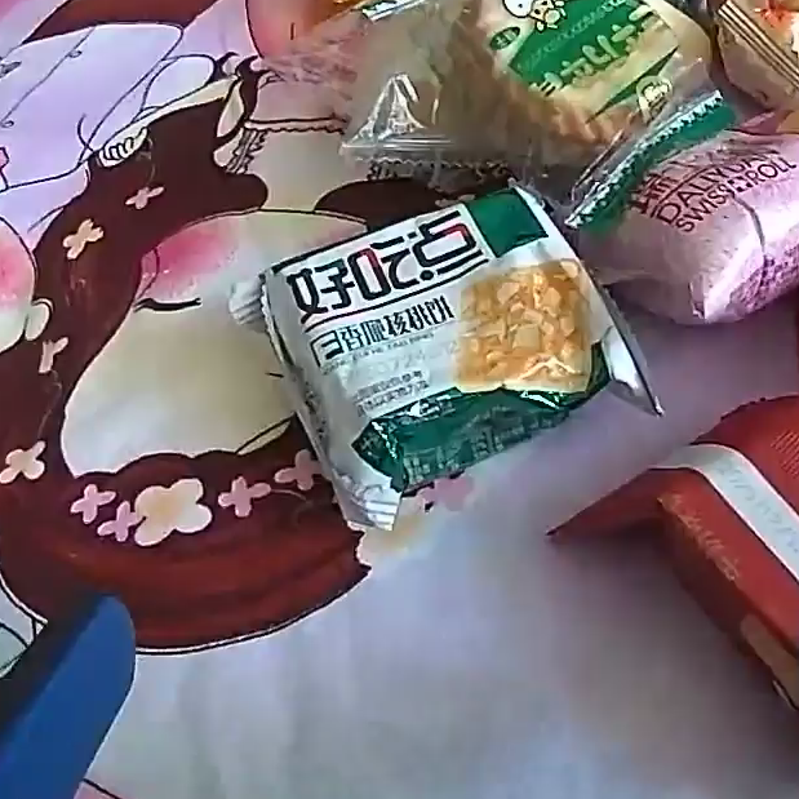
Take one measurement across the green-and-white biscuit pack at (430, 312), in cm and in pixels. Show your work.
Actual size ≈ 5.5 cm
Edge pixels: (391, 225), (495, 456)
Apparent size = √((495 − 391)² + (456 − 225)²) = 253 px
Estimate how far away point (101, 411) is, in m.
0.177
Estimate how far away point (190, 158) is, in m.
0.227
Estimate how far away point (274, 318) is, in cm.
16.5
